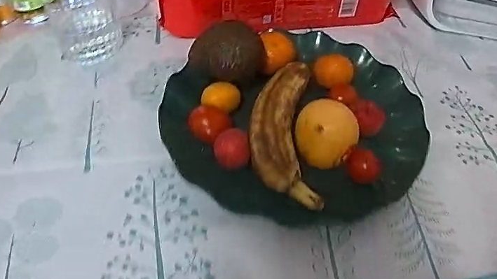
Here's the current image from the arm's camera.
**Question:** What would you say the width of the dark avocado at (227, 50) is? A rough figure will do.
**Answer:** The estimated width of the dark avocado at (227, 50) is 6 cm.

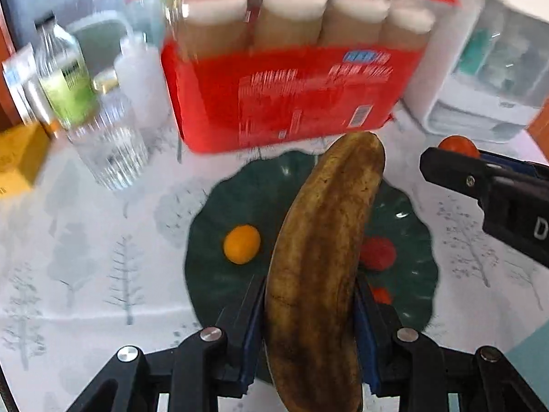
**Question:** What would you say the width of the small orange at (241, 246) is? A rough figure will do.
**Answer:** The estimated width of the small orange at (241, 246) is 4 cm.

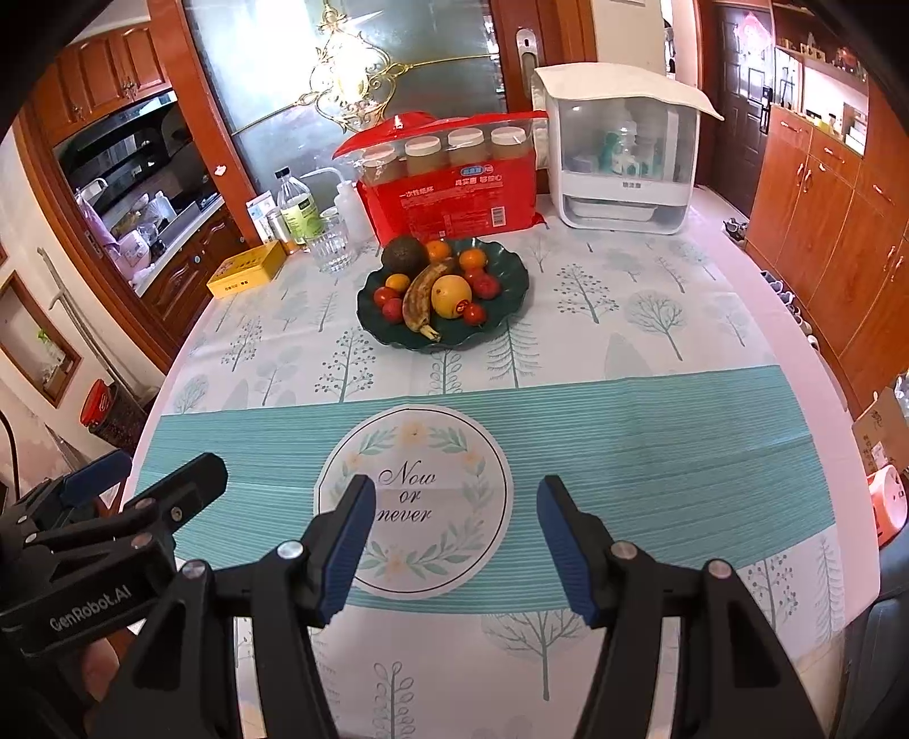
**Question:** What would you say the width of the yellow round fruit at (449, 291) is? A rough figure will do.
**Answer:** The estimated width of the yellow round fruit at (449, 291) is 5 cm.

